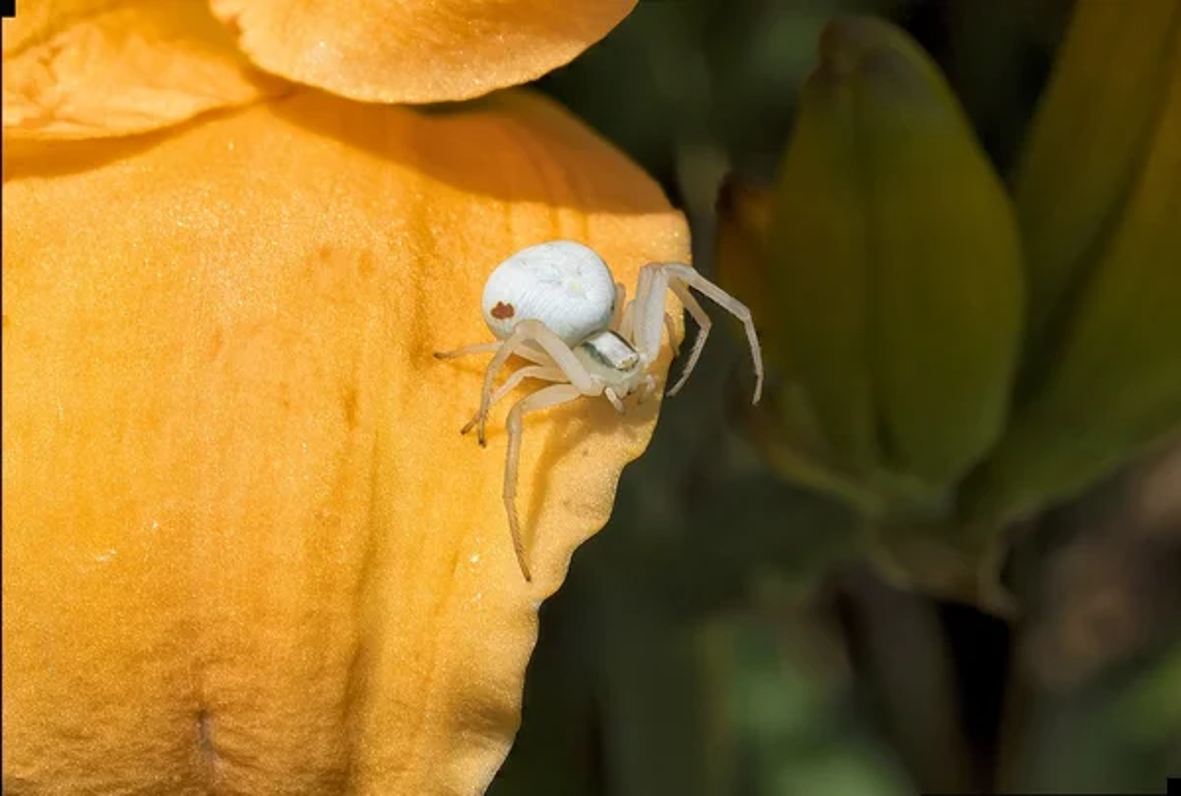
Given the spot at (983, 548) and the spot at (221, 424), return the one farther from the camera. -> the spot at (983, 548)
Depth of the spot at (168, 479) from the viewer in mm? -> 113 mm
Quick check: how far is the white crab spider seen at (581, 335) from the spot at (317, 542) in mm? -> 19 mm
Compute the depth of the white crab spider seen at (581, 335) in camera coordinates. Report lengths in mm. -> 125 mm
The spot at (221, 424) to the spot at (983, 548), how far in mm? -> 44 mm
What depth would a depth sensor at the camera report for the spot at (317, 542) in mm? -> 113 mm
